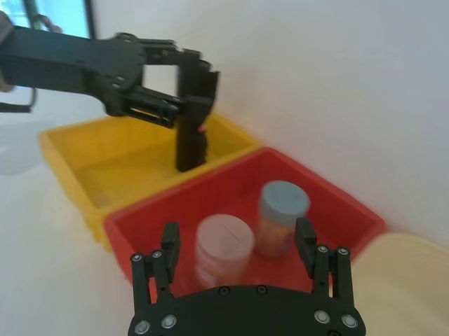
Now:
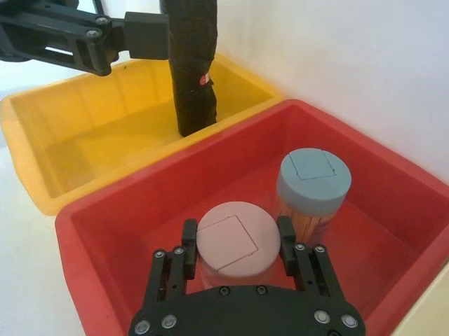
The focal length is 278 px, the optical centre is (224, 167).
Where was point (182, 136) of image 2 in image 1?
[180, 171]
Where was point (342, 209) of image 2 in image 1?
hidden
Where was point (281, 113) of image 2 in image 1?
[259, 156]
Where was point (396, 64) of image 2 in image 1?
[335, 128]
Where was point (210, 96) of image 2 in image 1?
[204, 142]
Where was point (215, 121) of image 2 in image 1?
[205, 160]
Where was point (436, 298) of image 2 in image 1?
[366, 288]
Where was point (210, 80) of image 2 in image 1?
[204, 129]
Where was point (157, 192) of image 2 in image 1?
[170, 210]
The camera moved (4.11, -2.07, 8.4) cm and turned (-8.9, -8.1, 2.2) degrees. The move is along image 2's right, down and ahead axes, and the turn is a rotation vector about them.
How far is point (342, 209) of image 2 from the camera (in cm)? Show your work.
Same point in image 1: hidden, so can't triangulate
Depth by eye: about 26.9 cm
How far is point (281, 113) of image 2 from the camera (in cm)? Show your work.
Same point in image 1: (259, 156)
Lens distortion: small
Corrected for the turn = (259, 156) rotated by (8.9, 8.1, -2.2) degrees = (300, 109)
Parallax in x = 300 - 281 = 19 px
Pixels from centre = 300 - 224 = 76 px
Depth = (focal length * move right - pixels from centre * move ahead) / parallax = (278 * 4.11 - 76 * 8.4) / 19 = (1142.58 - 638.4) / 19 = 504.18 / 19 = 26.5 cm
